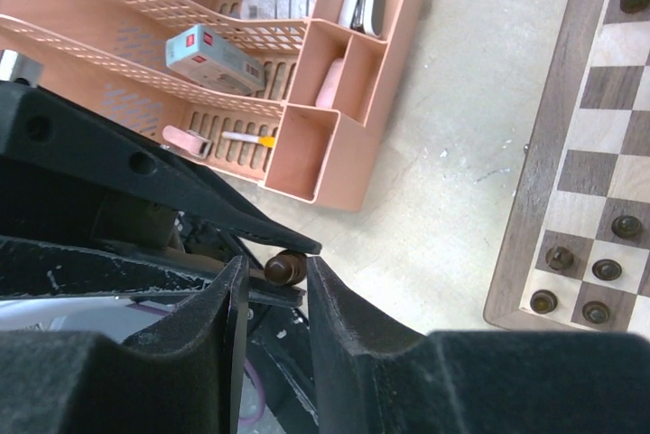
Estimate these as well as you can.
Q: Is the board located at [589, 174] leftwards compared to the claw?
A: No
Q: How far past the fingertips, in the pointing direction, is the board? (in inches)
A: Around 4.7 inches
